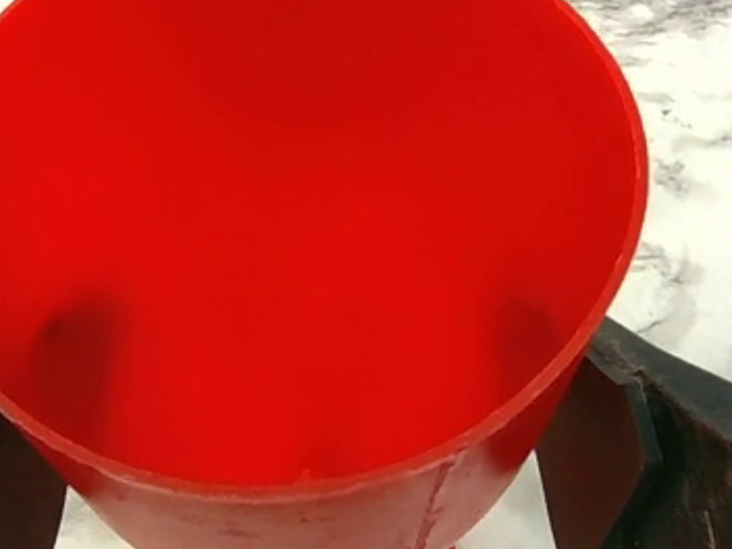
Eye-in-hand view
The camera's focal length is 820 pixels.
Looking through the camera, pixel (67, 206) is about 119mm away.
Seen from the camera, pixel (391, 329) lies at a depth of 164mm.
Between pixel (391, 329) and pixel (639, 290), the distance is 158mm.
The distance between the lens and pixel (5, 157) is 104mm.
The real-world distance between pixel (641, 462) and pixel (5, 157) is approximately 86mm.
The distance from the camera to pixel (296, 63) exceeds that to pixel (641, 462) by 35mm.
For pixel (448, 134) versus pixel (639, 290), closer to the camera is pixel (448, 134).
